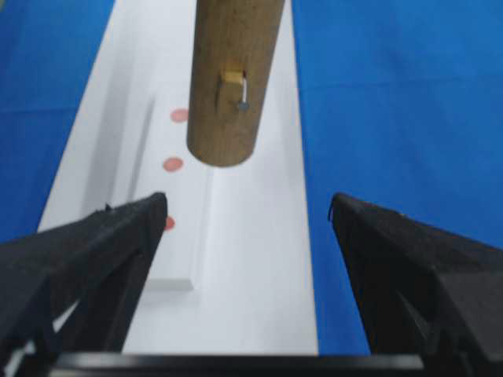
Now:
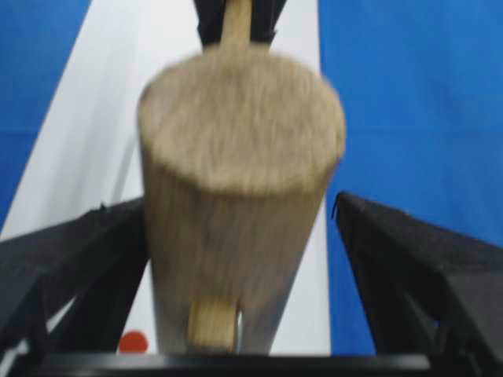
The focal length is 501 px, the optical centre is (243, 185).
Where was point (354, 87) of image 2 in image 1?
[325, 57]
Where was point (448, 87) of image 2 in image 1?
[399, 51]
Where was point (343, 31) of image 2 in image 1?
[315, 19]
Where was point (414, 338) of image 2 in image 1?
on the gripper
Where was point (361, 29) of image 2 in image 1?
[329, 16]
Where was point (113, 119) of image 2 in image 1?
[138, 92]
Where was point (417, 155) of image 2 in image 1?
[375, 99]
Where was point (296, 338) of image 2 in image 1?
[286, 221]
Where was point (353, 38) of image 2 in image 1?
[323, 23]
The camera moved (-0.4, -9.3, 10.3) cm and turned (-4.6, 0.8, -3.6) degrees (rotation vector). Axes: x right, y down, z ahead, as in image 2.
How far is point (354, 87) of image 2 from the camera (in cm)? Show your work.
In image 1: (325, 57)
Lens distortion: small
Without the rotation = (325, 57) rotated by (4.6, -0.8, 3.6) degrees = (329, 19)
Parallax in y = 19 - 87 = -68 px
Pixels from centre = 19 - 185 = -166 px
Depth = (focal length · move down - pixels from centre · move ahead) / parallax = (501 · (-9.3) - (-166) · 10.3) / (-68) = (-4659.3 - (-1709.8)) / (-68) = -2949.5 / (-68) = 43.4 cm
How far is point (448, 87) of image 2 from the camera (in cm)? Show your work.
In image 1: (399, 51)
Lens distortion: small
Without the rotation = (399, 51) rotated by (4.6, -0.8, 3.6) degrees = (405, 18)
Parallax in y = 18 - 87 = -69 px
Pixels from centre = 18 - 185 = -167 px
Depth = (focal length · move down - pixels from centre · move ahead) / parallax = (501 · (-9.3) - (-167) · 10.3) / (-69) = (-4659.3 - (-1720.1)) / (-69) = -2939.2 / (-69) = 42.6 cm
